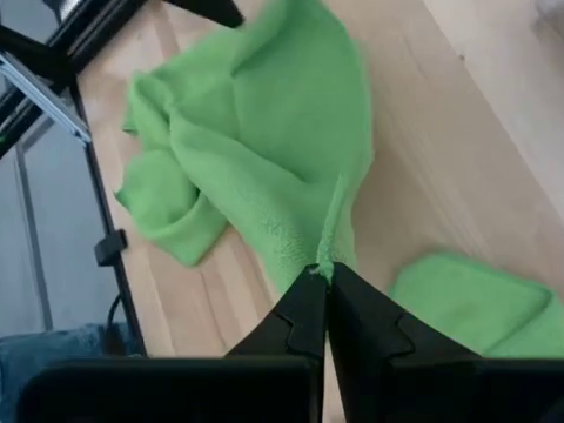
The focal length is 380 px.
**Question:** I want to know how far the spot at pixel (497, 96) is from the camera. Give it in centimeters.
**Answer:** 27.8cm

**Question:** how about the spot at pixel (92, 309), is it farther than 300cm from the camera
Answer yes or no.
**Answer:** no

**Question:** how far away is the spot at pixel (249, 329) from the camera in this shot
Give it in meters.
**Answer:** 0.369m

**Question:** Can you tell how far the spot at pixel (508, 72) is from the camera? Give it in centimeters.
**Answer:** 27.6cm

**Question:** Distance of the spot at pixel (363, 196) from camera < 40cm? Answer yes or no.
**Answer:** yes

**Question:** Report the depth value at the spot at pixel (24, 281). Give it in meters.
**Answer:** 2.165m

